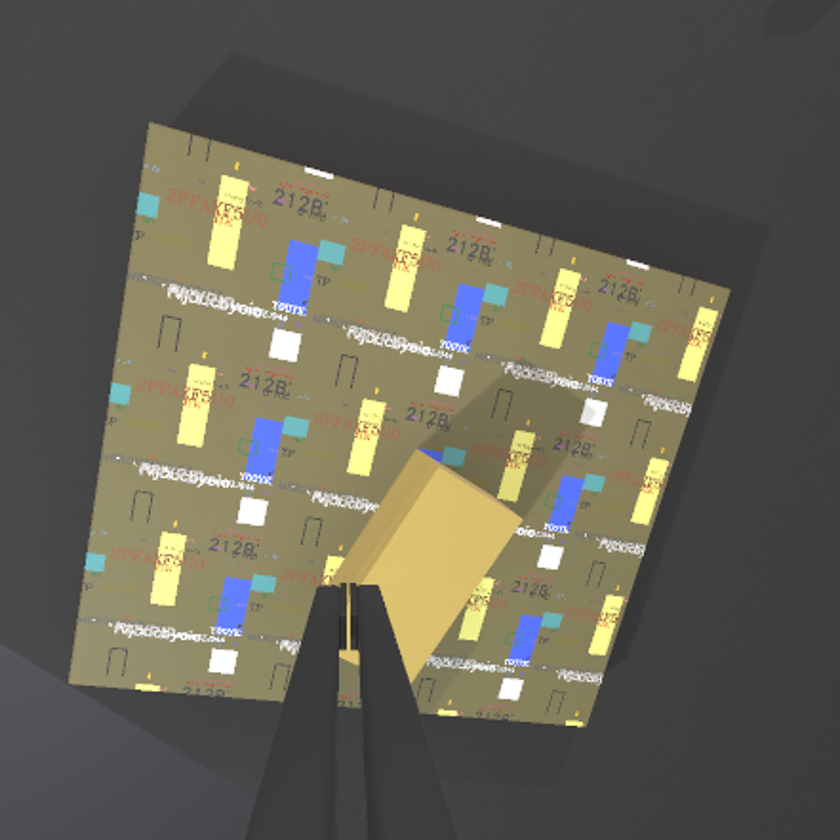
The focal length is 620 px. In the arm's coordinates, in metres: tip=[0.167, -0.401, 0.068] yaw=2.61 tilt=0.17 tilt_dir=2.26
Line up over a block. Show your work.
Block: at (425, 555)
Spot straight below the gripper: (304, 475)
Gap right in the picture ≈ 0.041 m
Gap up in the picture ≈ -0.025 m
Picture right, in the arm's axes = (cos(yaw), sin(yaw)) = (cos(2.61), sin(2.61)) = (-0.862, 0.507)
Picture up, in the arm's axes = (-sin(yaw), cos(yaw)) = (-0.507, -0.862)
Move = gap right · picture right + gap up · picture up = 0.041 · (-0.862, 0.507) + (-0.025) · (-0.507, -0.862) = (-0.023, 0.042) m
Target = tip + move = (0.167, -0.401) + (-0.023, 0.042) = (0.144, -0.359) m
Length of the move = √((-0.023)² + 0.042²) = 0.048 m
Lined up already (within 0.02 m)? 0.048 ≥ 0.02, so no
